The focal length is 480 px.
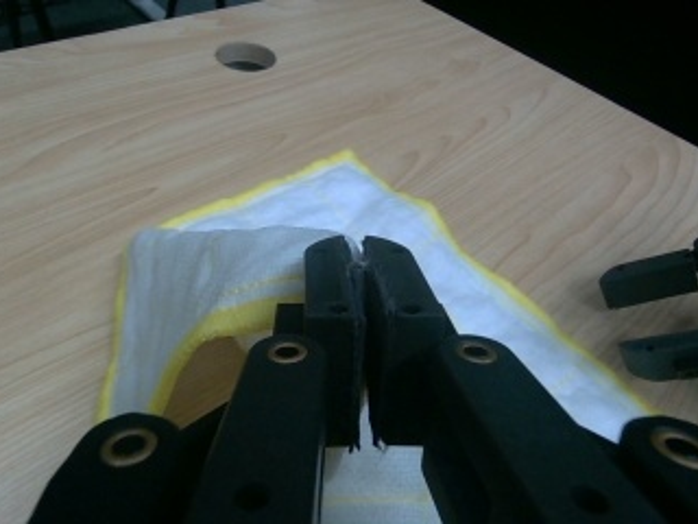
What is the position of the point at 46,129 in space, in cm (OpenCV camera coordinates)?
(-19.0, -8.3, 28.1)

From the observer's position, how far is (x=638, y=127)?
0.417m

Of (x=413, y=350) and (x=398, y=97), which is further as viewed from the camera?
(x=398, y=97)

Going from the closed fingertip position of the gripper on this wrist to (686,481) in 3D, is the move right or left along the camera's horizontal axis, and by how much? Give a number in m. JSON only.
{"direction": "right", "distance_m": 0.036}

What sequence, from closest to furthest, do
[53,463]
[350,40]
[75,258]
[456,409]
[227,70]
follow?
[456,409] < [53,463] < [75,258] < [227,70] < [350,40]

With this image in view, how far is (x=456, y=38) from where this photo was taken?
476 mm

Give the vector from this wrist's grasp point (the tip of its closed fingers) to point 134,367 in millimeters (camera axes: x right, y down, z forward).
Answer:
(-88, 41, 74)

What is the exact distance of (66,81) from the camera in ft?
1.042

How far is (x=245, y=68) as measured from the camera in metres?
0.400

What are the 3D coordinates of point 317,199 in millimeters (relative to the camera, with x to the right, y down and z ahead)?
(-19, -36, 275)

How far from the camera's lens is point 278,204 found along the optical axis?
268 mm

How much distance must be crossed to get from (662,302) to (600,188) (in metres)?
0.099

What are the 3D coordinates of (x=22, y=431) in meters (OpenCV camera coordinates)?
(-0.124, 0.064, 0.169)

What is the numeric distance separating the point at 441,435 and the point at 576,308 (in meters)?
0.219

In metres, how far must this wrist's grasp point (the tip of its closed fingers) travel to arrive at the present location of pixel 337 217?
0.161

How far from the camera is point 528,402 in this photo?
63 mm

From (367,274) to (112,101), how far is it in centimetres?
29.2

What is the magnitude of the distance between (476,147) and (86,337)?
28.4 cm

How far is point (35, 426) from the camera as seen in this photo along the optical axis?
17.1 cm

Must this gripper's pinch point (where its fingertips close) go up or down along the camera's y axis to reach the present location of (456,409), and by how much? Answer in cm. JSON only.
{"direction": "down", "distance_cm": 1.8}

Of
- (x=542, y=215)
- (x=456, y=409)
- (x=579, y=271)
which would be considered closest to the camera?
(x=456, y=409)

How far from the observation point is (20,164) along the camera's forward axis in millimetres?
258

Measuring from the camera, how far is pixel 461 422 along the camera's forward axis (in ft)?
0.210

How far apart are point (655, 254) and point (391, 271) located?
0.924 ft

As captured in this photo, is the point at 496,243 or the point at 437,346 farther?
the point at 496,243

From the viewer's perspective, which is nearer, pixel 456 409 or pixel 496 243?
pixel 456 409

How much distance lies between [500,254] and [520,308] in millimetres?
41
